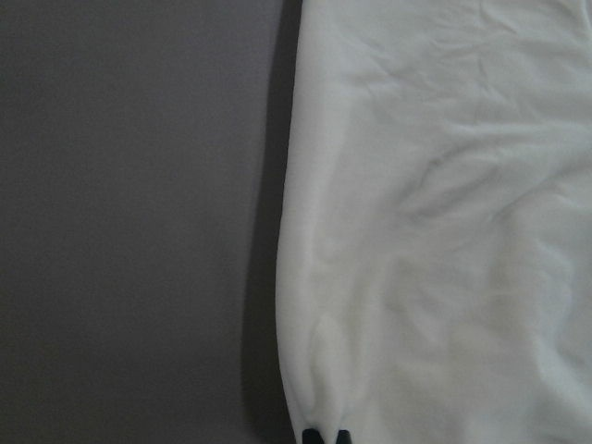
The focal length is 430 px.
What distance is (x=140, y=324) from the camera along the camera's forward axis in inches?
6.02

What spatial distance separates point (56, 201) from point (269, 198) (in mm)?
77

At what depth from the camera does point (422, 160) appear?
0.187 m

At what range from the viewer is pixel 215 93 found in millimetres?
174

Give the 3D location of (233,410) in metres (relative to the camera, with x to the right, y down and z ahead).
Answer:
(-0.023, 0.068, 0.158)

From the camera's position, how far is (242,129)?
0.175 metres

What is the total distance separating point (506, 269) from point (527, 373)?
0.044 meters

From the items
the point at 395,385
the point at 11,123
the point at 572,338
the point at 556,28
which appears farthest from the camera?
the point at 556,28

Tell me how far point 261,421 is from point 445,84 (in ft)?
0.536

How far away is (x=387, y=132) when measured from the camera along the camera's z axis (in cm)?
18.5

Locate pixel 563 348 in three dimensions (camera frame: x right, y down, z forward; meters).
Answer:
(0.121, 0.056, 0.194)

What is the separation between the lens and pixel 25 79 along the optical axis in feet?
0.503

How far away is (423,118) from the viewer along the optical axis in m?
0.190

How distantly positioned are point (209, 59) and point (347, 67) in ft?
0.190

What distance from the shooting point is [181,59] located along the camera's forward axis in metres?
0.172

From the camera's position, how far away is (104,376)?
0.483ft

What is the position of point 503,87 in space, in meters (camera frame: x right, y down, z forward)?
(0.098, -0.065, 0.203)

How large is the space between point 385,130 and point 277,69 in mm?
53

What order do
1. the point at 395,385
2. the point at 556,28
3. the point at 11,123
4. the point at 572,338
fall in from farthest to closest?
the point at 556,28 > the point at 572,338 > the point at 395,385 > the point at 11,123

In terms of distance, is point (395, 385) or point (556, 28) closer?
point (395, 385)

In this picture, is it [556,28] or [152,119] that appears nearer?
[152,119]

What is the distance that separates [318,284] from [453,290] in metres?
0.062
